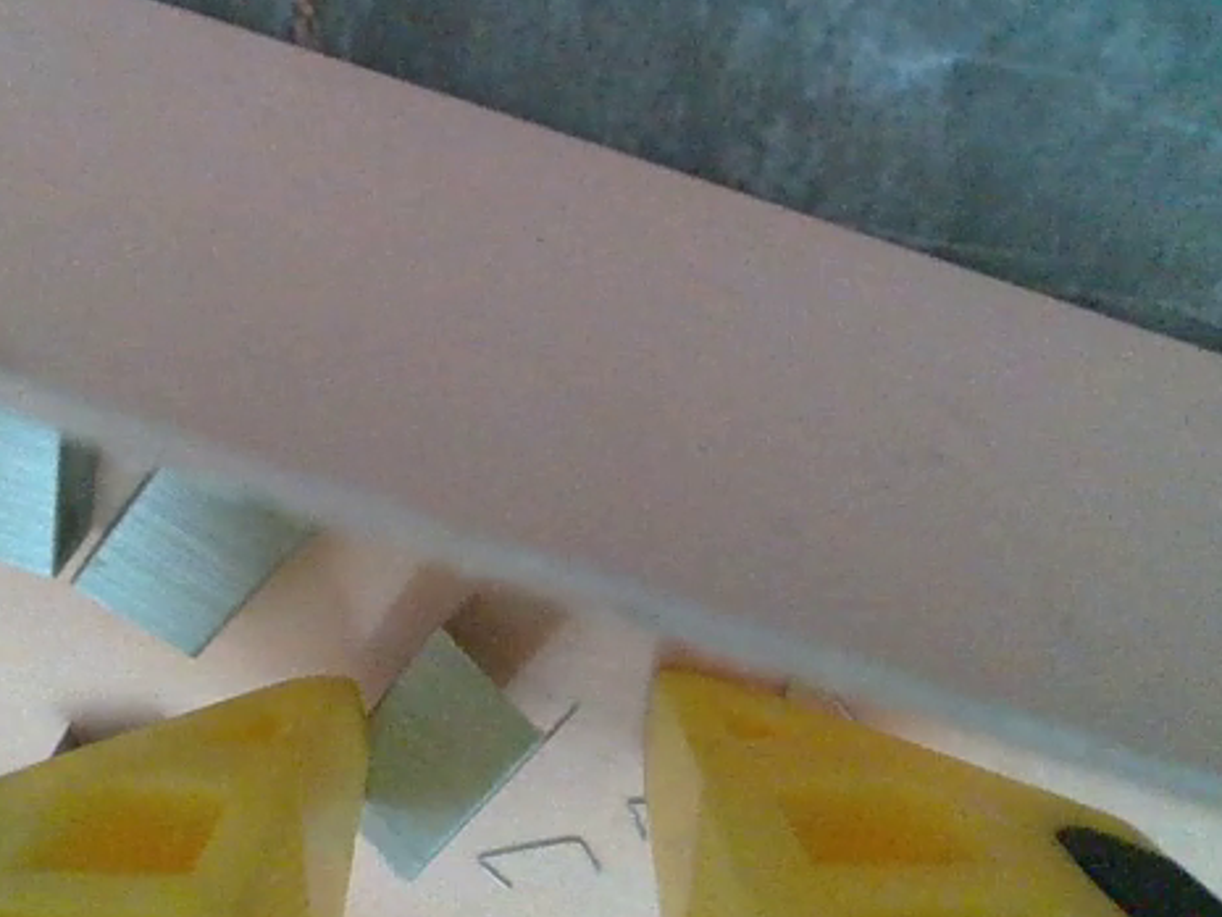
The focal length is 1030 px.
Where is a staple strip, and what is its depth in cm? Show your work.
Pixel: (434, 750)
Edges: (374, 709), (479, 808)
Span in the image = sqrt((479 - 374)**2 + (808 - 709)**2) = 144 px
Physical span ~ 1.3 cm
Distance = focal length * physical span / span in the image = 1030 * 1.3 / 144 = 9.3 cm
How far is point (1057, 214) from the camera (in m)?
0.06
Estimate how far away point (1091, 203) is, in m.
0.06
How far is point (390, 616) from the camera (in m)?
0.09
